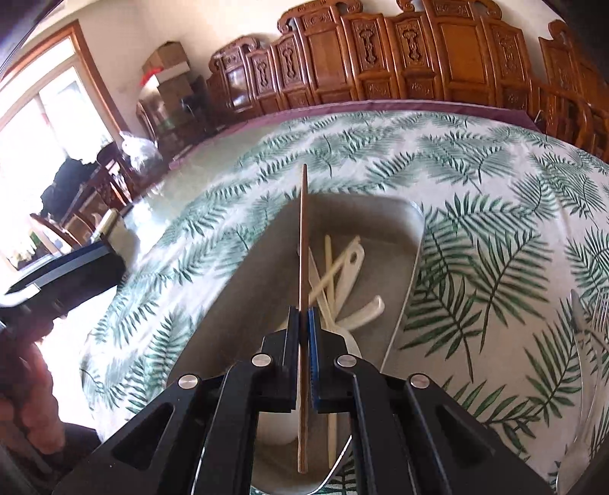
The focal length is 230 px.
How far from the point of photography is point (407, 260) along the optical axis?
184 millimetres

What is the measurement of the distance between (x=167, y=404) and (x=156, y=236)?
430 mm

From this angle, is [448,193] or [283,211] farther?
[448,193]

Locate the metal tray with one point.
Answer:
(413, 267)

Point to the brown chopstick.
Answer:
[303, 244]

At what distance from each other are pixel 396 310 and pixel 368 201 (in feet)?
0.291

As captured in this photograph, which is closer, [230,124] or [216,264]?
[216,264]

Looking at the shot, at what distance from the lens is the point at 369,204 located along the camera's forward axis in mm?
184

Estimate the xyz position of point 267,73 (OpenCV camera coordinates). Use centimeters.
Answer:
(-22.5, -115.6, 113.4)

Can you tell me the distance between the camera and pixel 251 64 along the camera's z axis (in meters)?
1.134

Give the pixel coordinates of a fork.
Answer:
[598,316]

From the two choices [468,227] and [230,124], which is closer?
[468,227]

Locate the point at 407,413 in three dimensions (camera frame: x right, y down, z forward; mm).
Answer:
(34, 51, 59)

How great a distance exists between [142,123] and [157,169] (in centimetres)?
56.3

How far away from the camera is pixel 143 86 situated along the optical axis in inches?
46.43

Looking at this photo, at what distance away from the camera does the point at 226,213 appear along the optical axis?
1.141ft

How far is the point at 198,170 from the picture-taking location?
0.574 m

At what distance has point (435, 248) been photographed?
189 millimetres

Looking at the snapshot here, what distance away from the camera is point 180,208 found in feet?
1.449

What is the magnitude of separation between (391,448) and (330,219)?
19.3cm
